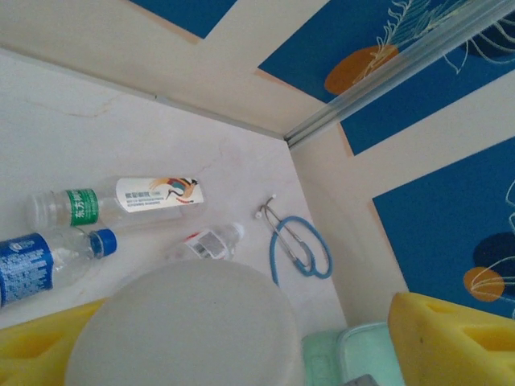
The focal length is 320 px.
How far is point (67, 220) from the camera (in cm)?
32.7
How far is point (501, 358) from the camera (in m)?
0.058
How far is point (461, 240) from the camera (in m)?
0.603
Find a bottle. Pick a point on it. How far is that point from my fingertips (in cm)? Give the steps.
Where the fingertips would meet: pixel (263, 310), depth ≈ 9.4 cm
Bottle: pixel (45, 260), depth ≈ 28.1 cm
Ahead = object depth − fingertip depth = 28.1 − 9.4 = 18.7 cm
Right of the fingertips ≈ -19.2 cm
Down from the fingertips ≈ 2.7 cm
Straight-line distance = √(ahead² + right² + down²) = √(18.7² + (-19.2)² + 2.7²) = 26.9 cm
